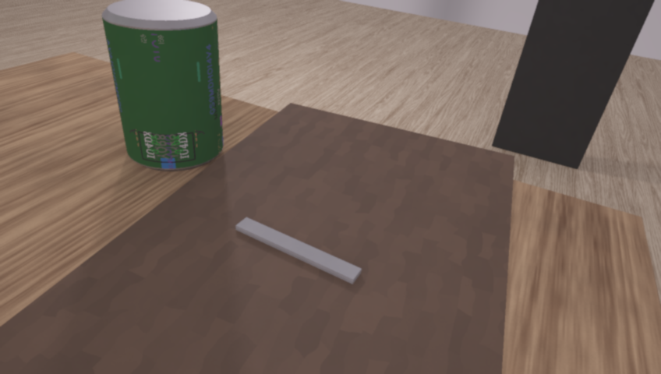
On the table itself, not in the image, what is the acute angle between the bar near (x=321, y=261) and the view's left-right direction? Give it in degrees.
29 degrees.
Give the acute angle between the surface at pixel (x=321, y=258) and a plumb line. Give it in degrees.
90 degrees.
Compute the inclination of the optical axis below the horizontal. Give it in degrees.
33 degrees.
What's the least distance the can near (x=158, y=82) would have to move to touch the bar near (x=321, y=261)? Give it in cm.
8 centimeters.
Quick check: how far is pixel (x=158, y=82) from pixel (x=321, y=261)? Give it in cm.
16 centimeters.
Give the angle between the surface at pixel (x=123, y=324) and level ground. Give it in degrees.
0 degrees.
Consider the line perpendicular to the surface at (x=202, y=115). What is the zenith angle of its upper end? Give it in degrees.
90 degrees.
